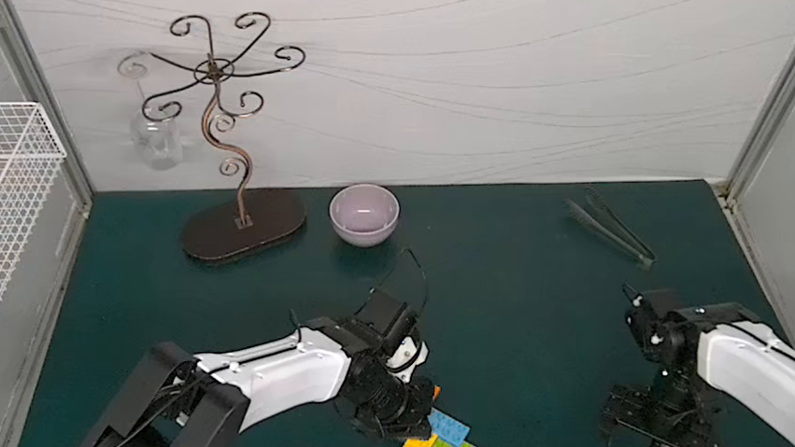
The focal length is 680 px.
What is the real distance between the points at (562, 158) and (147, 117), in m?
0.71
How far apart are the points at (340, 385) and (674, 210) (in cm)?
78.7
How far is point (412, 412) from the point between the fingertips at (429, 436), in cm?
10.5
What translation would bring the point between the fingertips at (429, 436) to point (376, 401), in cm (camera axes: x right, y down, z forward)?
-6.8, -7.0, -11.0
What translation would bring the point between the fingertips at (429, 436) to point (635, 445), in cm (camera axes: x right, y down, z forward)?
23.6, -1.8, -10.8
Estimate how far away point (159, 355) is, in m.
0.54
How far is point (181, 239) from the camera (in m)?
1.15
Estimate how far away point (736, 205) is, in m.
1.27
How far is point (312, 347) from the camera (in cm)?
66.3
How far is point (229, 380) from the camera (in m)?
0.54
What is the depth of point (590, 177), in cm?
122.9
